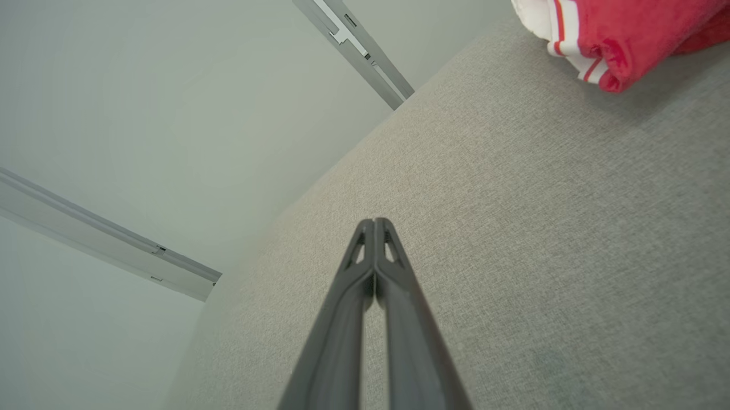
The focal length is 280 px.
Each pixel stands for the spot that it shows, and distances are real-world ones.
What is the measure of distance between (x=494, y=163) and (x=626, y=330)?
0.456 ft

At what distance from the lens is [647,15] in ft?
0.473

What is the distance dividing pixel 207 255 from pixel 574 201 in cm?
120.4

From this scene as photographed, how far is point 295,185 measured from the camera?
92.8 cm

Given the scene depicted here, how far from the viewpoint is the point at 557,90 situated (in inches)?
8.92

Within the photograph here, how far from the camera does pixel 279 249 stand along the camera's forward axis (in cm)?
46.2

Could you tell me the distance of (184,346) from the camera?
88.3 centimetres

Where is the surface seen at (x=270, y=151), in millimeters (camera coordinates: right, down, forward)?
(-290, -154, 848)

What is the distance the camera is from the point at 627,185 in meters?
0.157

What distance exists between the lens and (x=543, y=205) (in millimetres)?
185

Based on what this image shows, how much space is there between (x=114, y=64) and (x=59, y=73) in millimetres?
151

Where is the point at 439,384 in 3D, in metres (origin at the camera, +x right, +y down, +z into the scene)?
(0.014, 0.034, 0.052)

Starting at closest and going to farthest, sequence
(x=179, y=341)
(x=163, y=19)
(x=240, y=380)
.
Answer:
(x=240, y=380)
(x=163, y=19)
(x=179, y=341)

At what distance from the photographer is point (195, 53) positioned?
0.675m

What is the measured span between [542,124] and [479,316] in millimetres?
155

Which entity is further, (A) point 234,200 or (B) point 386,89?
(A) point 234,200

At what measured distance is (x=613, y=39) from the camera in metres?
0.151

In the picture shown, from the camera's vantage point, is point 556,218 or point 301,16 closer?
point 556,218

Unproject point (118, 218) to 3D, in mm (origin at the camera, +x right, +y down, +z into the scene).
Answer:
(-857, 56, 943)

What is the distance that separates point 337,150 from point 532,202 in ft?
2.344

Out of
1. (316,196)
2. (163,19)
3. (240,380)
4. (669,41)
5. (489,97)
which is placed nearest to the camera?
(669,41)

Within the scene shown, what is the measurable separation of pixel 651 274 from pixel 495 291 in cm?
7.7

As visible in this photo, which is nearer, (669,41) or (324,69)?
(669,41)
